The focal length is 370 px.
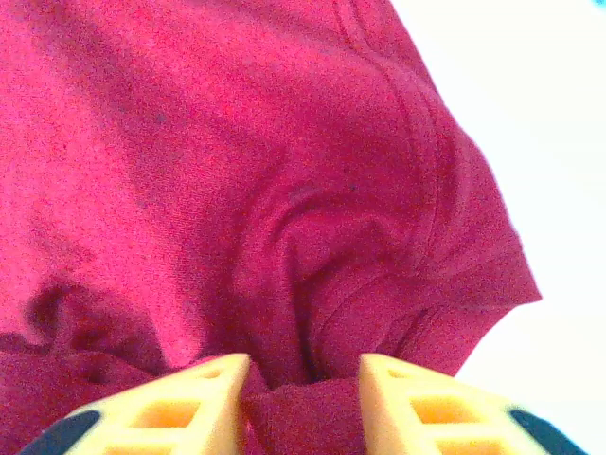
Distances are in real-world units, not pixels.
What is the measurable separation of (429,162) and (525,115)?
4.7 cm

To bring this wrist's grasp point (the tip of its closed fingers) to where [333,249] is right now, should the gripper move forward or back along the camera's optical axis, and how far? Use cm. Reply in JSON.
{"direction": "forward", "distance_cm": 5.1}

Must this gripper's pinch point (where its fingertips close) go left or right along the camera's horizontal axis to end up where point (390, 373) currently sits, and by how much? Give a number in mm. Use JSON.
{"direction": "right", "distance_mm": 18}

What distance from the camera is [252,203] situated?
0.483 ft

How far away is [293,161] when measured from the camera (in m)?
0.15

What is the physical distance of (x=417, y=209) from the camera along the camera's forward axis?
142mm

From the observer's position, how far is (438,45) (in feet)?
0.49

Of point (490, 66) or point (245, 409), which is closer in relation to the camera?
point (245, 409)

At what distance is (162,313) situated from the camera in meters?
0.14

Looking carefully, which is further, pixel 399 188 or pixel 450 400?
pixel 399 188

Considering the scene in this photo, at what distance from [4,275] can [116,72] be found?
0.09m

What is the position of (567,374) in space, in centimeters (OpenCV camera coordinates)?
(10.5, 5.7, 14.6)

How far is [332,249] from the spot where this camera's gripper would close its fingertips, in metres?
0.06

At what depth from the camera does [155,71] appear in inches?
5.63

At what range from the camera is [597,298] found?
146 millimetres

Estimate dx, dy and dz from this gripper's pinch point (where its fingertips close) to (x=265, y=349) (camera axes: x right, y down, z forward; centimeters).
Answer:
(-1.5, 1.0, 5.2)

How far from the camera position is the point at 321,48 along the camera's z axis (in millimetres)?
142

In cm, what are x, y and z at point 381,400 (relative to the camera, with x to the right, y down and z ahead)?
(1.6, 3.5, 7.7)

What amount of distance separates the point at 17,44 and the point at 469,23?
177 millimetres

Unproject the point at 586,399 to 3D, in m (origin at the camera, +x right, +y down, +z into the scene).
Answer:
(0.112, 0.066, 0.146)

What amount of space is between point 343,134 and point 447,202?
0.05 meters

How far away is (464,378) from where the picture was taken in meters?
0.15

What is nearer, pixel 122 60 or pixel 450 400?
pixel 450 400

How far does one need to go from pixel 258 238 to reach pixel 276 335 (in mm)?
38

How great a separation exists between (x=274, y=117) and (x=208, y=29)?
1.63 inches
